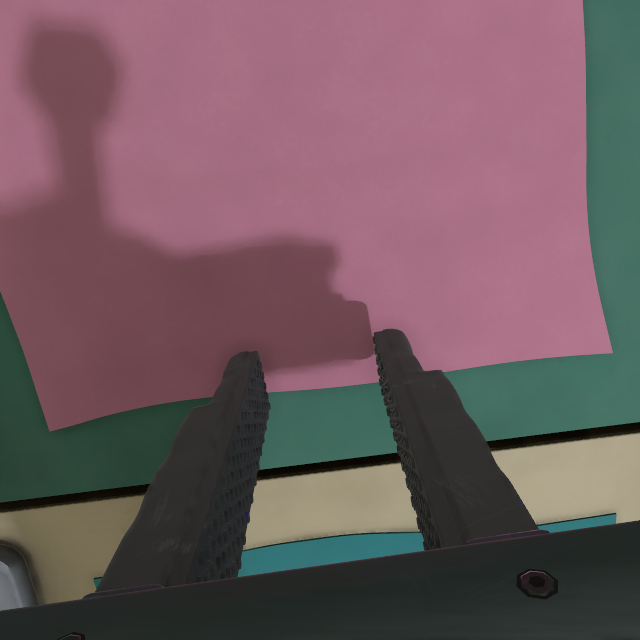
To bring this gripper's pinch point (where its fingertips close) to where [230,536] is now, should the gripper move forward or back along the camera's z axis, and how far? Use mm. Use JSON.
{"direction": "back", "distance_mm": 84}

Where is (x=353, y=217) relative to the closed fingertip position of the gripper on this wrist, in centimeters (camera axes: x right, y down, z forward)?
(1.3, -6.1, 1.7)

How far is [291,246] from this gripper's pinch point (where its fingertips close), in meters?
0.055

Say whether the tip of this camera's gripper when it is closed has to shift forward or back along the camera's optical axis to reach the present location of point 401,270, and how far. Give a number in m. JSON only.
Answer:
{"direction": "forward", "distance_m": 0.023}

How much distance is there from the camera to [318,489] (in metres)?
0.257

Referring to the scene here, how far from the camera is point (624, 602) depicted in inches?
2.42

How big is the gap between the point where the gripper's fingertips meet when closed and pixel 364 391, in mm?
44

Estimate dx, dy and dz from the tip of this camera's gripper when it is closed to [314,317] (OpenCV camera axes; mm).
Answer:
(-3, -20, 28)

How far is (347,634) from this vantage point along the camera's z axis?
6.3cm

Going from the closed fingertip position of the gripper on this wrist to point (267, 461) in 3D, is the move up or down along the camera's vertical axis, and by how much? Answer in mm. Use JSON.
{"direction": "down", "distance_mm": 46}

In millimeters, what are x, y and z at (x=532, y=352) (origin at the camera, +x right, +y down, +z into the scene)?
(92, 14, 238)

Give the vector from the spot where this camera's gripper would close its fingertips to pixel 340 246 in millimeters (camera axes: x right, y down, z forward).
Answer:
(8, -50, 21)

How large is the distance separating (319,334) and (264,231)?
50 mm

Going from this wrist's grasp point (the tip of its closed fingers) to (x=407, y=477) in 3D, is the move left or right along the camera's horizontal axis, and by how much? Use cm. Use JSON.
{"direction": "right", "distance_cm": 2.3}

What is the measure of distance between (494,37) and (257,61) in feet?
0.297

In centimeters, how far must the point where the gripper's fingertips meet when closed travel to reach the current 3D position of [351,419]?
5.0

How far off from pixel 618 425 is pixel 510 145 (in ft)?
0.461

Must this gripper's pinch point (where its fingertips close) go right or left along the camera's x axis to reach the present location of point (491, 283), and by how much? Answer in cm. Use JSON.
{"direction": "right", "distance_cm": 7.2}

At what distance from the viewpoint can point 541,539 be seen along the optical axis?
73 millimetres

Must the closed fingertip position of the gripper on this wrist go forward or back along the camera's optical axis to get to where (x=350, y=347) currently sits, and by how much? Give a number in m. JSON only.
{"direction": "forward", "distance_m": 0.031}
